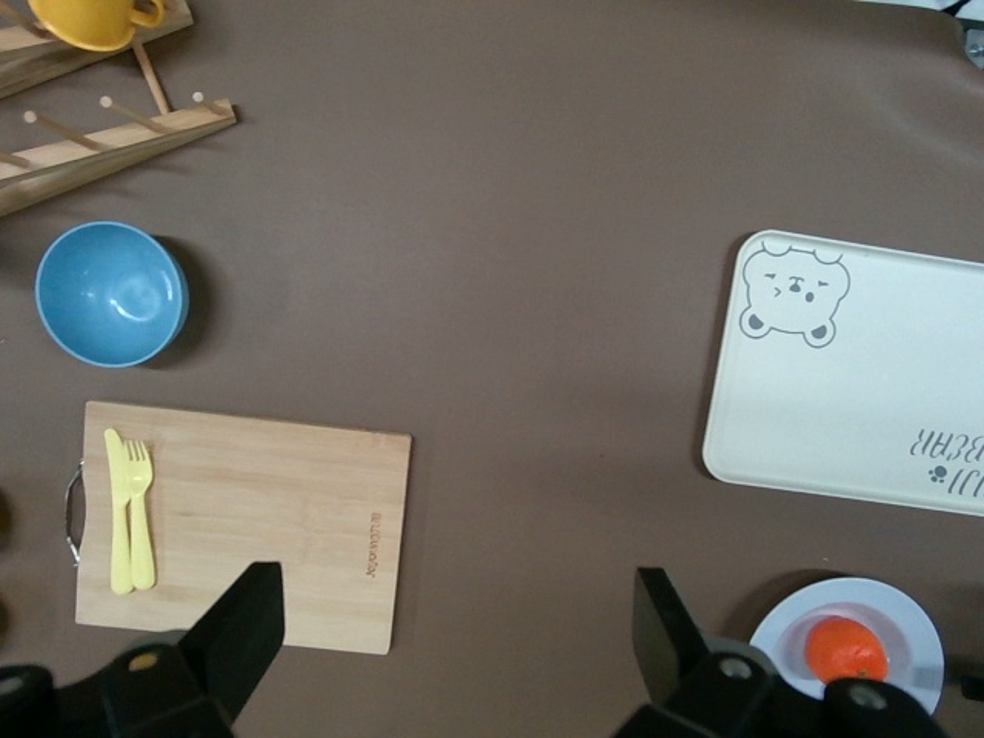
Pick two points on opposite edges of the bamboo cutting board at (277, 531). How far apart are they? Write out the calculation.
Physical size ≈ 32.4 cm
Edges: (87, 512), (399, 544)
Size in pixels = √((399 - 87)² + (544 - 512)²) = 314 px
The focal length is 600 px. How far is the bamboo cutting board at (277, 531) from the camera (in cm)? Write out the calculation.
Distance from the camera = focal length × physical size / size in pixels = 600 × 32.4 / 314 = 61.9 cm
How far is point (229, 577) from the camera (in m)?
0.620
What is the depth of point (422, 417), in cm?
62.1
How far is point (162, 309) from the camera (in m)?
0.590
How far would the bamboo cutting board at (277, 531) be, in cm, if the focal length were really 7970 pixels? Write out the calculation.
Distance from the camera = focal length × physical size / size in pixels = 7970 × 32.4 / 314 = 822.4 cm
